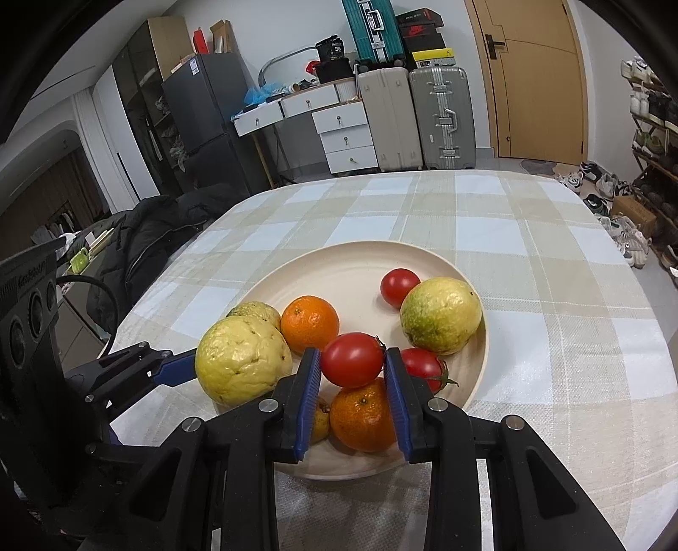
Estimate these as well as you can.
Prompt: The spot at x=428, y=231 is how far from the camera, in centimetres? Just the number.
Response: 28.8

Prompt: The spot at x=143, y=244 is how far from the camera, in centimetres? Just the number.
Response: 62.1

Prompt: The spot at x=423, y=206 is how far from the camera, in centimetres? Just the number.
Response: 33.8

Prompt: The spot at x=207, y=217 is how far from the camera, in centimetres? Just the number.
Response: 83.1

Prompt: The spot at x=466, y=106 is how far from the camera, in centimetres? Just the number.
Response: 135.5

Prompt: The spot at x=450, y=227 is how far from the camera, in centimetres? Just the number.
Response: 28.4

